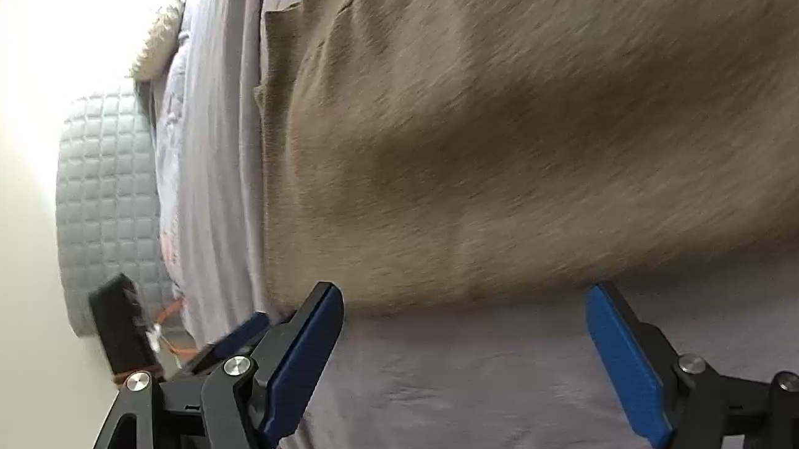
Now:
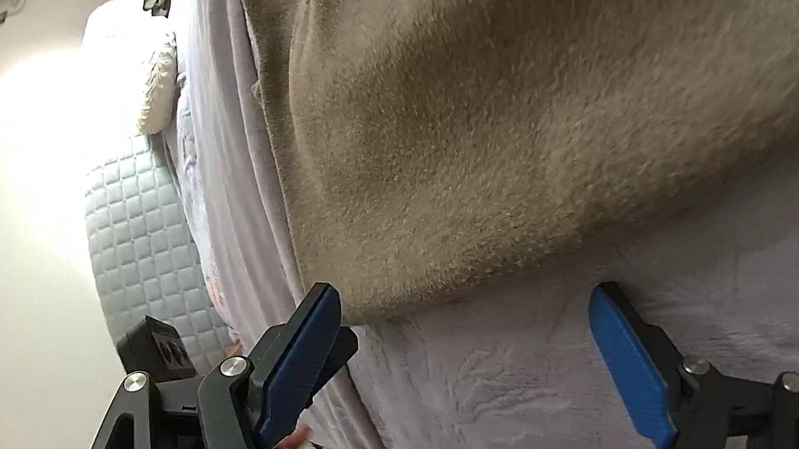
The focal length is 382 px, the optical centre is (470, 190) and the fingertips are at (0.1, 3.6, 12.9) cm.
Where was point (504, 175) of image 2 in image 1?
[429, 245]
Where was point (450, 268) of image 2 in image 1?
[384, 294]
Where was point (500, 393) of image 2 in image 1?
[404, 388]
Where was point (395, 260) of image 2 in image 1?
[347, 277]
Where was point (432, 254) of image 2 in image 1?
[374, 281]
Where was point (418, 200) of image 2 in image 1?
[372, 239]
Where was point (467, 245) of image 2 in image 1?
[398, 283]
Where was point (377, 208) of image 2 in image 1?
[341, 234]
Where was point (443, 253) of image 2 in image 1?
[382, 283]
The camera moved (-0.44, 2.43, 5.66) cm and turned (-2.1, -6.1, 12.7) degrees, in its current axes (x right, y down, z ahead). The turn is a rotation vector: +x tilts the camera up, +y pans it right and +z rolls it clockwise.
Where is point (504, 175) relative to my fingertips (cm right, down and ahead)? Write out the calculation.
In image 1: (429, 245)
Lens distortion: small
Without the rotation = (429, 245) rotated by (2.1, 6.1, -12.7) degrees = (481, 234)
Parallax in y = 234 - 175 = 59 px
Pixels from centre = 234 - 190 = 44 px
Depth = (focal length × move down - pixels from centre × move ahead) / parallax = (382 × 2.43 - 44 × 5.66) / 59 = (928.26 - 249.04) / 59 = 679.22 / 59 = 11.5 cm
Right of the camera = (x - centre x) × depth / focal length = (504 - 470) × 11.5 / 382 = 1.0 cm
Down from the camera = (y - centre y) × depth / focal length = (175 - 190) × 11.5 / 382 = -0.5 cm
Offset = (right, down, depth) - fingertips = (1.0, -0.5, 11.5) - (0.1, 3.6, 12.9) = (0.9, -4.1, -1.4) cm
Would the fingertips close on that exact spot? no
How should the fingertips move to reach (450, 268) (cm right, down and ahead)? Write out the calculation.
In image 1: (384, 294)
Lens distortion: too large to triangulate
Depth by eye ≈ 13.8 cm
Right of the camera = (x - centre x) × depth / focal length = (450 - 470) × 13.8 / 382 = -0.7 cm
Down from the camera = (y - centre y) × depth / focal length = (268 - 190) × 13.8 / 382 = 2.8 cm
Offset = (right, down, depth) - fingertips = (-0.7, 2.8, 13.8) - (0.1, 3.6, 12.9) = (-0.8, -0.8, 0.9) cm
Would the fingertips close on that exact spot? maybe
